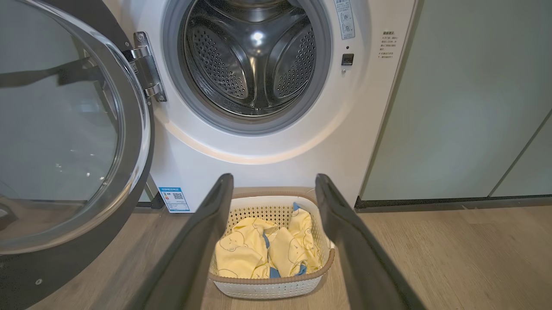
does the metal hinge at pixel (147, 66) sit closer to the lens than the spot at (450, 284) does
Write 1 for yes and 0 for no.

1

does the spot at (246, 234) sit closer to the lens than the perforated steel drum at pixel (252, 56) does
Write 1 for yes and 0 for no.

0

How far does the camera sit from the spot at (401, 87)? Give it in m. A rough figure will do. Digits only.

0.44

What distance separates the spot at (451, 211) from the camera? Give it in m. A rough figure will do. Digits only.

0.71

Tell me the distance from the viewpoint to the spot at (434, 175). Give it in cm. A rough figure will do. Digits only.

59

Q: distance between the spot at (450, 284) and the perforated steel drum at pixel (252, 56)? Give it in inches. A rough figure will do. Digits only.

29

